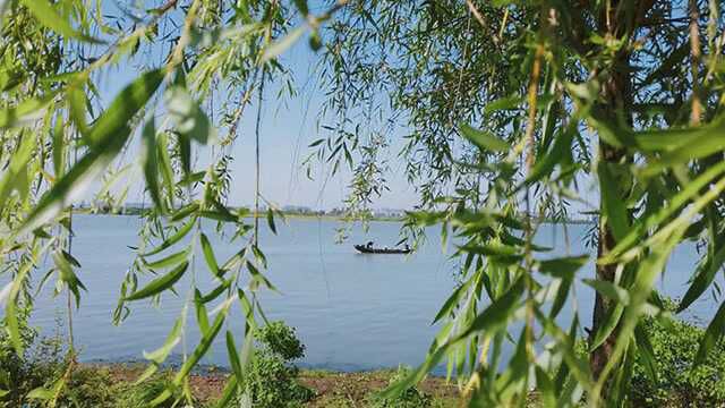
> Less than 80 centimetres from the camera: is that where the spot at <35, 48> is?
no
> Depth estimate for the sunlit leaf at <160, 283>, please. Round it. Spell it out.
one hundred thirty-one centimetres
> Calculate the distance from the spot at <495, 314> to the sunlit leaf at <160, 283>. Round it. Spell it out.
thirty-nine centimetres
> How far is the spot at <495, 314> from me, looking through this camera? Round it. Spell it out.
one hundred sixteen centimetres
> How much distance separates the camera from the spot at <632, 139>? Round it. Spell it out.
one hundred seventeen centimetres
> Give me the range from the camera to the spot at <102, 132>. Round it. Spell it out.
one hundred seventeen centimetres
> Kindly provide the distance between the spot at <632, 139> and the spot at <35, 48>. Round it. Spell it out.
eighty-nine centimetres
